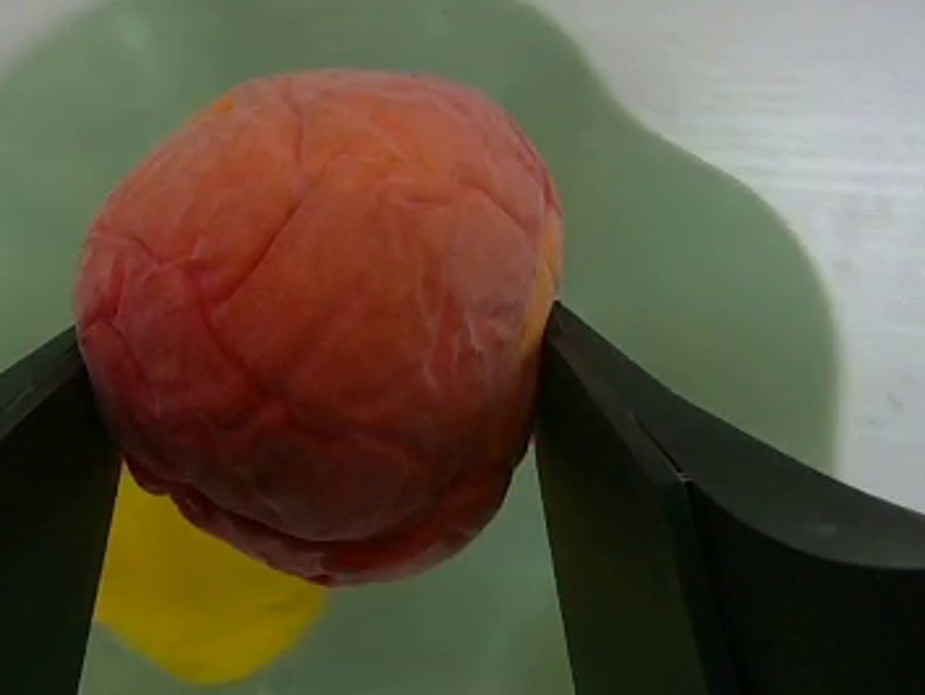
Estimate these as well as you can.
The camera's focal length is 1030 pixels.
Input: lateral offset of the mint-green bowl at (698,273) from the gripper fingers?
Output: From here, 71 millimetres to the right.
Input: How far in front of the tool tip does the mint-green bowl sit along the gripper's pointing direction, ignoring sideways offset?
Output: 36 millimetres.
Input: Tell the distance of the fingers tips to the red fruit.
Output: approx 40 millimetres
